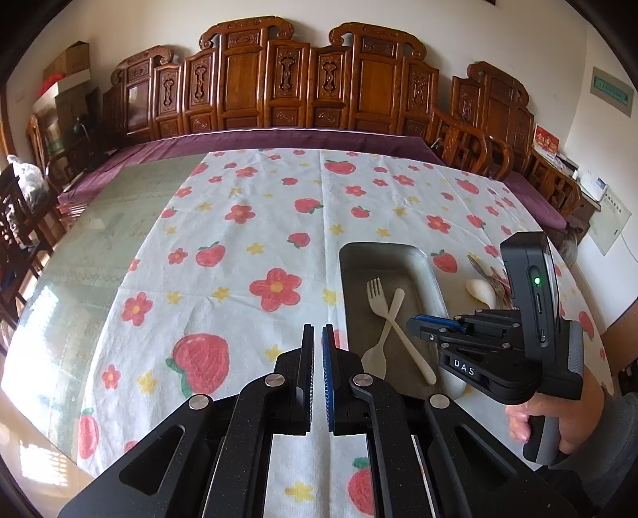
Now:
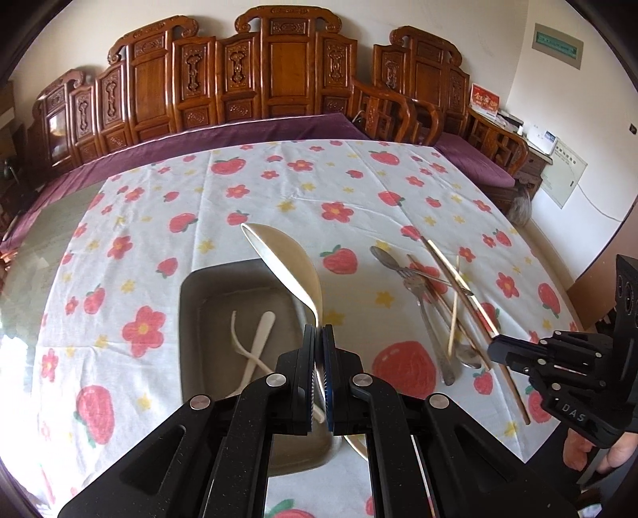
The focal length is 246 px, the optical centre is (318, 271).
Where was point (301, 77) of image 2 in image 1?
[387, 98]
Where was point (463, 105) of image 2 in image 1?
[526, 145]
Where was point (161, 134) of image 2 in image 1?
[248, 125]
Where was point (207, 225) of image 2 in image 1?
[334, 212]
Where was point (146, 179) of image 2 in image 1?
[257, 161]
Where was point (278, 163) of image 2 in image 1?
[385, 174]
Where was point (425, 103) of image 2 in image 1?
[498, 141]
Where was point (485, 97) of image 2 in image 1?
[546, 139]
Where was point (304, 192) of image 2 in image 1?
[411, 203]
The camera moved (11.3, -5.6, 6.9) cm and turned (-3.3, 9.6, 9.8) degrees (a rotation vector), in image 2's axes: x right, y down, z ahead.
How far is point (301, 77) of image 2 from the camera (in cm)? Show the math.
Same point in image 1: (387, 98)
Lens distortion: too large to triangulate
Depth by eye ≈ 92.4 cm
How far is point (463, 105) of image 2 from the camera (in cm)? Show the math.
Same point in image 1: (526, 145)
Lens distortion: too large to triangulate
Depth by eye ≈ 111.7 cm
